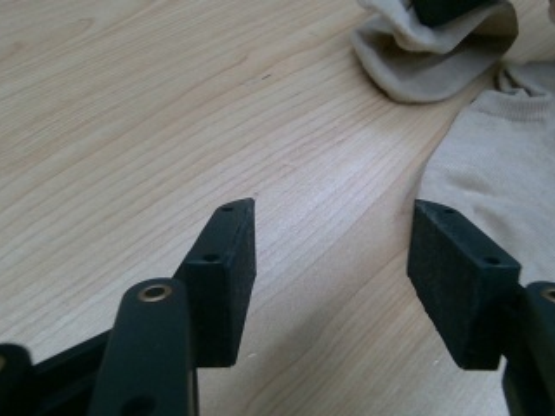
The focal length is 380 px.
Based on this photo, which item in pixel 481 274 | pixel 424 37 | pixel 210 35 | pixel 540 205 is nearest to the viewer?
pixel 481 274

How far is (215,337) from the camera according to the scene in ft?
0.25

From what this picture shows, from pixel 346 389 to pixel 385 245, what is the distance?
5.8 centimetres

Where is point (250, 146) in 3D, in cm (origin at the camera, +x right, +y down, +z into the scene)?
(-1.3, -3.0, 18.2)

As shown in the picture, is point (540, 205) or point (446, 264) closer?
point (446, 264)

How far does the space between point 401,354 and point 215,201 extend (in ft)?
0.31

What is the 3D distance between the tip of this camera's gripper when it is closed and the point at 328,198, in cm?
5.4

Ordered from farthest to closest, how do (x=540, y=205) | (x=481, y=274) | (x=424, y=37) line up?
(x=424, y=37) → (x=540, y=205) → (x=481, y=274)

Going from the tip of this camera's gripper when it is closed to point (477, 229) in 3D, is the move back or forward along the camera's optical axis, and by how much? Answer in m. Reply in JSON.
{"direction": "back", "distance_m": 0.030}

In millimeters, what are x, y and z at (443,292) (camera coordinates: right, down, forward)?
(38, 19, 83)

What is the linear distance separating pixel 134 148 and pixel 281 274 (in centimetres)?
9.5

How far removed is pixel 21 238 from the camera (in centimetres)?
15.5

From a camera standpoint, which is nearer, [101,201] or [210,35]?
[101,201]

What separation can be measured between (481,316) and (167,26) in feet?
0.78

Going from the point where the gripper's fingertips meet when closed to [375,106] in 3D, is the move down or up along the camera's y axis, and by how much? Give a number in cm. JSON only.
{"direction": "up", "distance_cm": 6.2}

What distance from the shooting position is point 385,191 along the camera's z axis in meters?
0.17

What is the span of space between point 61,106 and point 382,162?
0.16 meters

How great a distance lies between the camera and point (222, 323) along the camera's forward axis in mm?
77

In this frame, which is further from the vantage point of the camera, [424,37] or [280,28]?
[280,28]

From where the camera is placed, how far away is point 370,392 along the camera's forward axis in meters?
0.12

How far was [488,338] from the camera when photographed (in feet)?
0.24

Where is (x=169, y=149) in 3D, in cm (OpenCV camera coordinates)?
(-5.1, -2.7, 18.1)

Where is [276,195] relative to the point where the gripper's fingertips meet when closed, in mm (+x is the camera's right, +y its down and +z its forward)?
(-16, -13, 54)

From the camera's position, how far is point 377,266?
0.15 meters

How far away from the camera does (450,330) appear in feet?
0.26

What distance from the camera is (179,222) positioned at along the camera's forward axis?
159 mm

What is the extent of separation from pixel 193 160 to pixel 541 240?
15.7 centimetres
